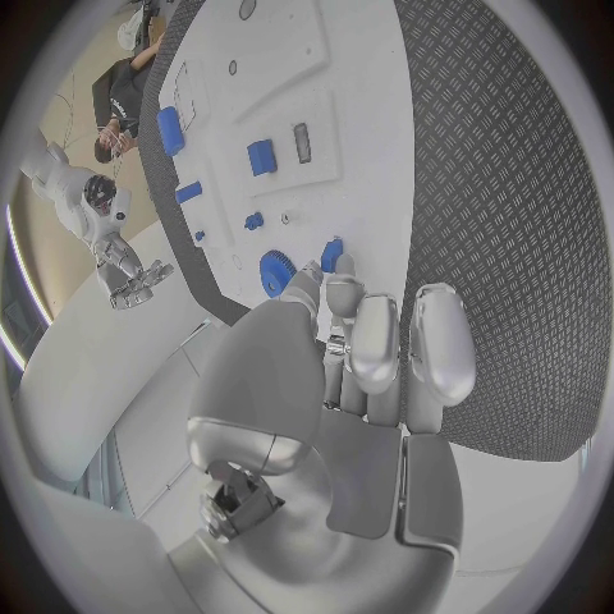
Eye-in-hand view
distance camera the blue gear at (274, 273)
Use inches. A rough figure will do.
It's roughly 8 inches from the lens.
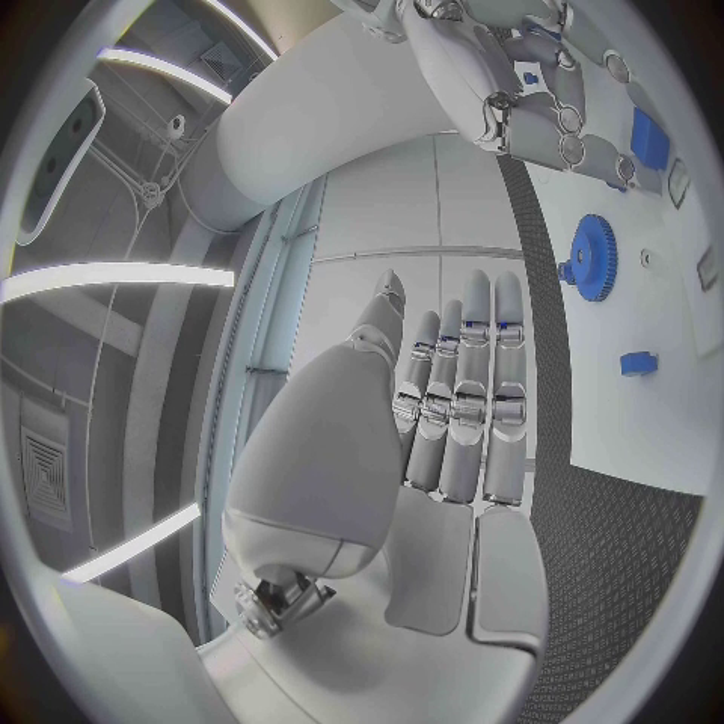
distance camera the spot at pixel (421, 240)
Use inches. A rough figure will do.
It's roughly 43 inches from the lens.
